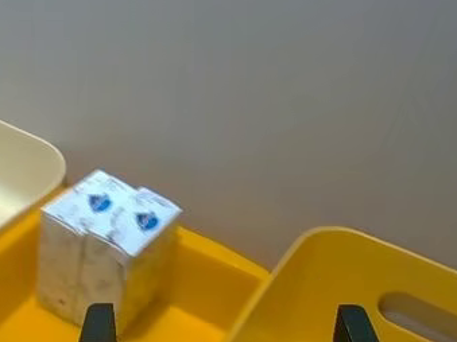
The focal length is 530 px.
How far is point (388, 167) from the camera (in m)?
0.314
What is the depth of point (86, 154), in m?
0.434
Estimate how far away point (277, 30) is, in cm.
30.4
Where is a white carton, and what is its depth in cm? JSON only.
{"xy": [93, 198], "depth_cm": 35.6}
